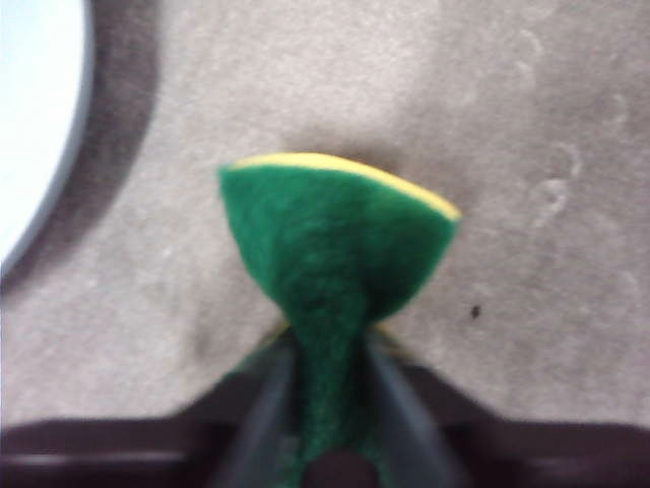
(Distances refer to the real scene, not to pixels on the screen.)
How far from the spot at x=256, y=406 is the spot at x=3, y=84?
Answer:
approximately 0.144 m
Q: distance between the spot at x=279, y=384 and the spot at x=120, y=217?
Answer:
approximately 0.090 m
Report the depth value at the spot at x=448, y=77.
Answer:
approximately 0.151 m
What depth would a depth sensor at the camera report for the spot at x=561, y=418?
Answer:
approximately 0.146 m
